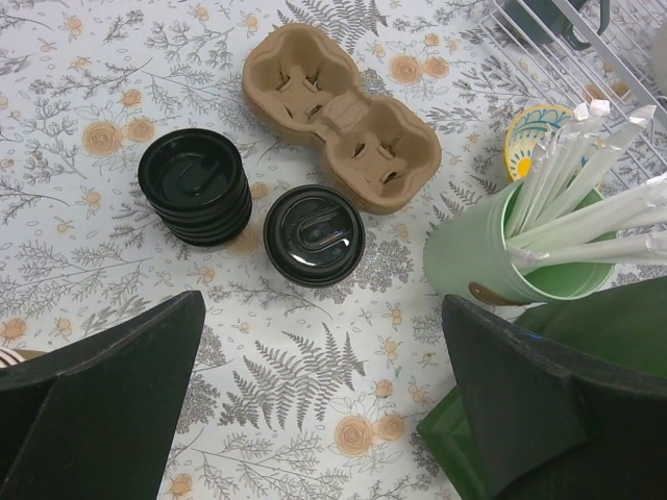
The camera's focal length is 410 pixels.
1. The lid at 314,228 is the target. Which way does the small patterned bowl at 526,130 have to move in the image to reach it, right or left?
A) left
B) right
A
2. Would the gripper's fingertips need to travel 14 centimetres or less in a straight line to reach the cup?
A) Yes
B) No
B
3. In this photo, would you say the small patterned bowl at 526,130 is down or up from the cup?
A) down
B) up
B
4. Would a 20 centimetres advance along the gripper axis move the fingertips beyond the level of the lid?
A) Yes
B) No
A
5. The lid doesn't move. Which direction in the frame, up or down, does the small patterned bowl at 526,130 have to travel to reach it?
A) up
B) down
B
